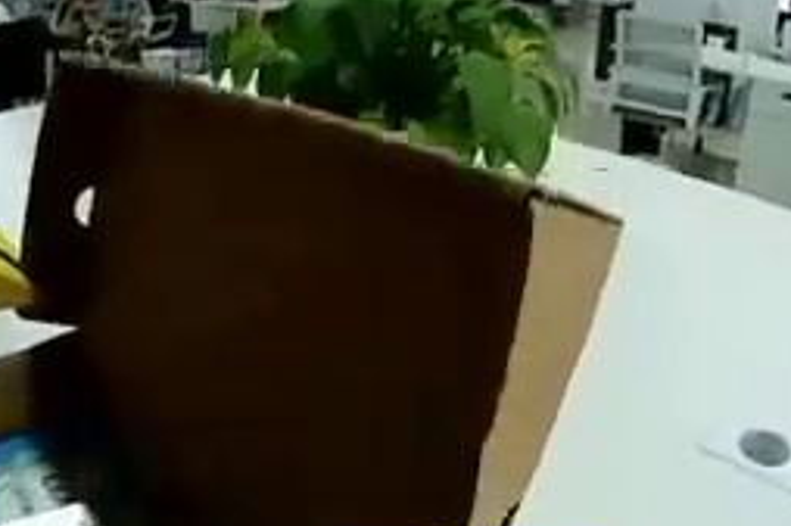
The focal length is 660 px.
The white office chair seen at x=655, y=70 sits 312 centimeters from the camera.
